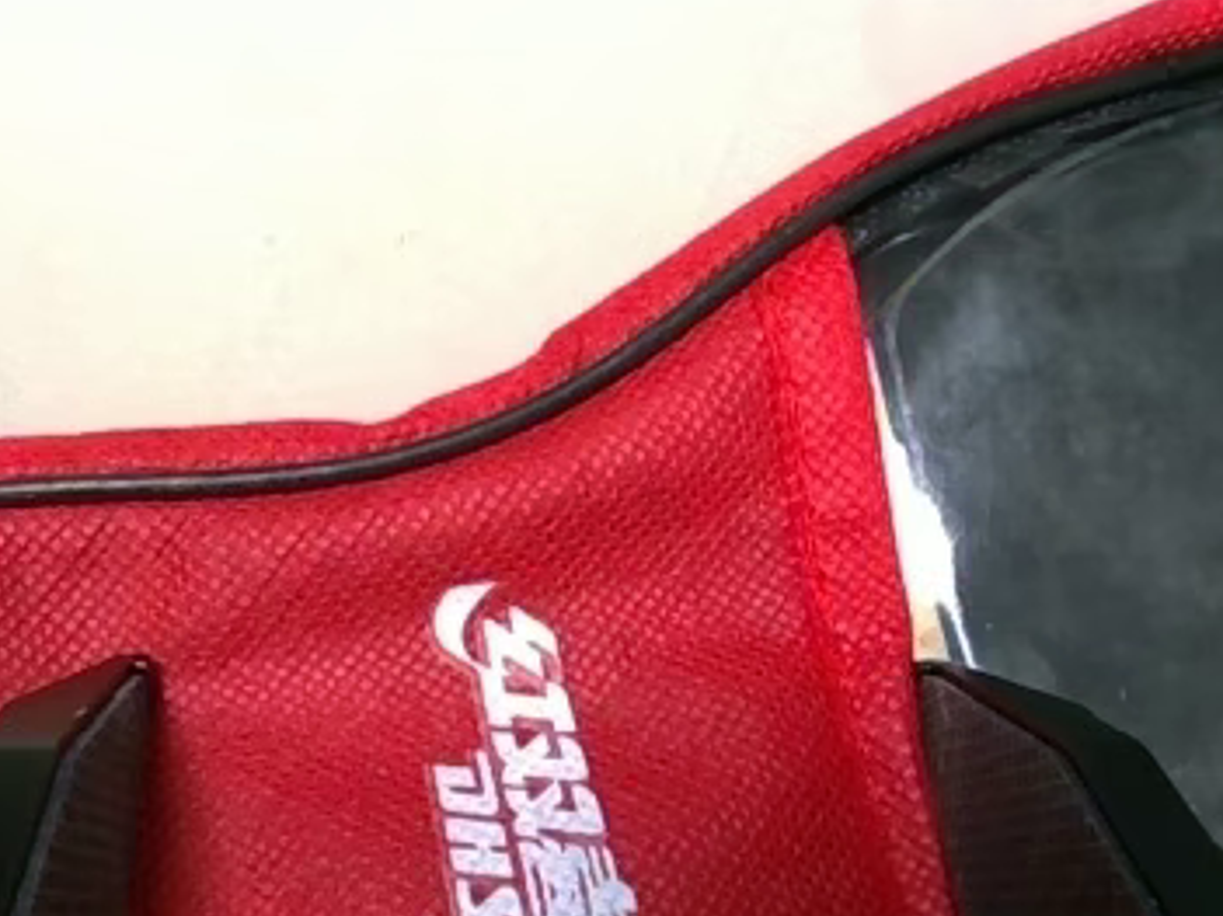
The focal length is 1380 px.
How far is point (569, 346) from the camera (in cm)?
12.8
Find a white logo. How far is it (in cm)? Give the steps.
Pixel: (538, 882)
Endpoints: (436, 806), (582, 760)
Span in pixels = sqrt((582 - 436)**2 + (806 - 760)**2) = 153 px
Real span ~ 1.3 cm
Depth = focal length * real span / span in pixels = 1380 * 1.3 / 153 = 11.7 cm
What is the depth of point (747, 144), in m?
0.146
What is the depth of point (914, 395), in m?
0.125
